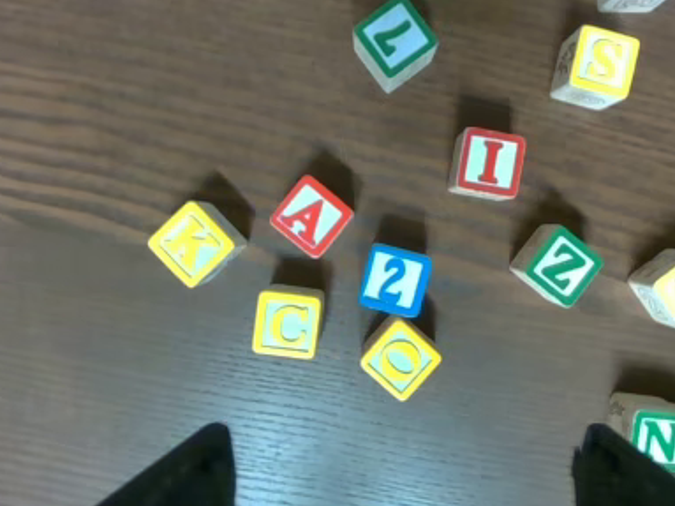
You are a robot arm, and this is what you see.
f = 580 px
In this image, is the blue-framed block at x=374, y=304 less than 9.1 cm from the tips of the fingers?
No.
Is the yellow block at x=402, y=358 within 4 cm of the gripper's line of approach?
No.
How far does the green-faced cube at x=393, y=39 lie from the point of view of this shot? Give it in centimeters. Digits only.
26.8
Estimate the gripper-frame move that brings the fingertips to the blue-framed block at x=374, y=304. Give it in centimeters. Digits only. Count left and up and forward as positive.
1.2, -7.0, 16.5
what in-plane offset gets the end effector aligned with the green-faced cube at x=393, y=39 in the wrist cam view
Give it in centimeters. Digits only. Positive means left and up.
0.3, 4.5
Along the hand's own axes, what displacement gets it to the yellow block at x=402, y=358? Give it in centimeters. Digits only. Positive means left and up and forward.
-0.2, -9.4, 15.5
